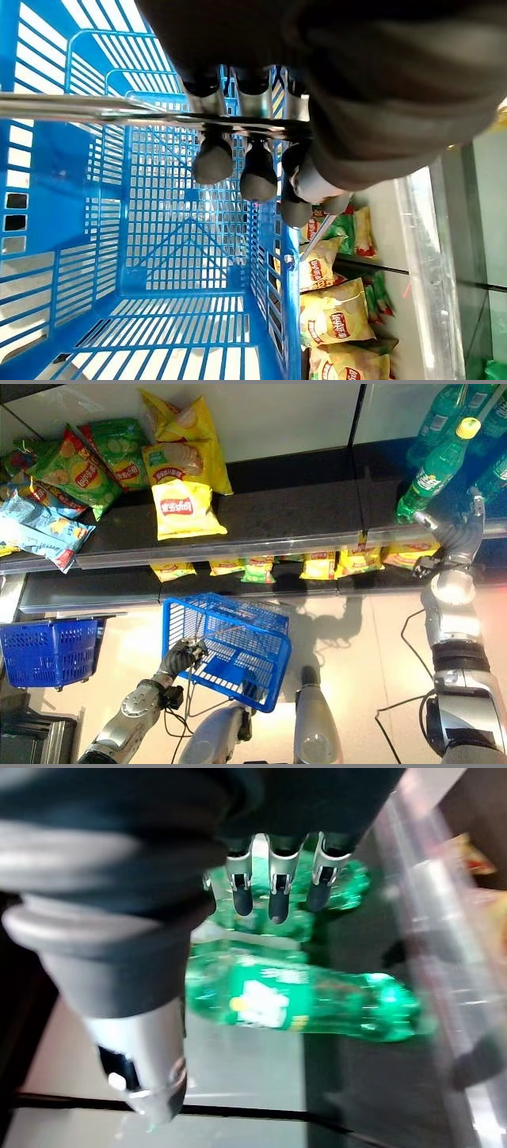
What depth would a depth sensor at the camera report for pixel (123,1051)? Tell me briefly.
Its depth is about 7.0 cm.
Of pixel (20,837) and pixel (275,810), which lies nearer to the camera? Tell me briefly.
Pixel (20,837), it seems.
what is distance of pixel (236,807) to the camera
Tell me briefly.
I'd estimate 6.0 cm.
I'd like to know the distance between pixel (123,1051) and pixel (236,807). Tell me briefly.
About 7.0 cm apart.
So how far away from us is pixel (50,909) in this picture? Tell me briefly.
Around 5.0 cm.
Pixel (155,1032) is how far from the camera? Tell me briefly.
It's 7.0 cm away.
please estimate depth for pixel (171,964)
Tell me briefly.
Depth: 6.2 cm.
